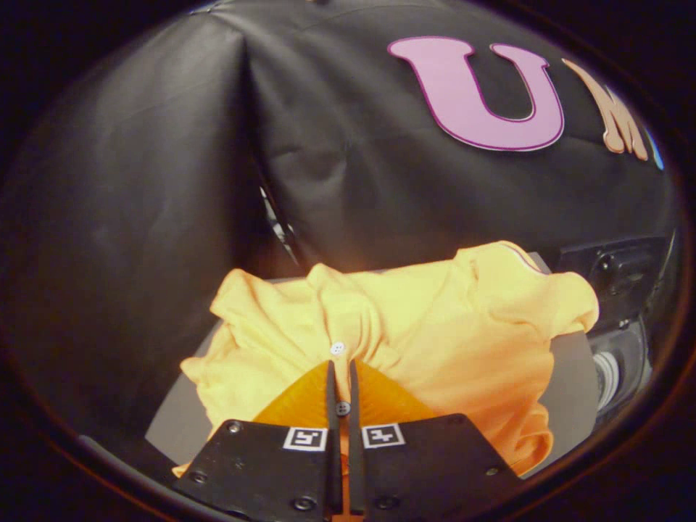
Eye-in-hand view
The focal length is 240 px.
> What depth does the camera see point 346,150 at?
Around 36.8 cm.
> Give the 3D distance separating point 346,150 and point 378,390.
Estimated: 39.5 cm.
> Estimate the camera's range to point 378,390.
Depth: 10.4 cm.
> Please give distance of point 321,117 from point 474,212.
Looks like 35.0 cm.
> Depth check: is point 474,212 in front of point 321,117 from the camera's point of view? (yes/no)
No.
> Quick one: point 415,405 nearer the lens than point 282,121? (yes/no)
Yes.
